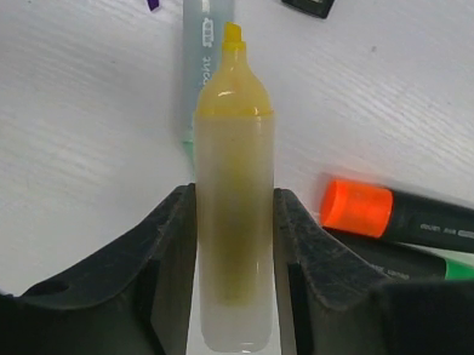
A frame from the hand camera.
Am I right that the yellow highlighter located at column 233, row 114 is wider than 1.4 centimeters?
Yes.

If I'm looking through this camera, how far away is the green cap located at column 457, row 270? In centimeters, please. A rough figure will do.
The green cap located at column 457, row 270 sits about 26 centimeters away.

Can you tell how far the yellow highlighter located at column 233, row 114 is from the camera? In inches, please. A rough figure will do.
I'd estimate 5 inches.

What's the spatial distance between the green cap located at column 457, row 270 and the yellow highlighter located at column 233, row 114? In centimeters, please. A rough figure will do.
They're about 19 centimeters apart.

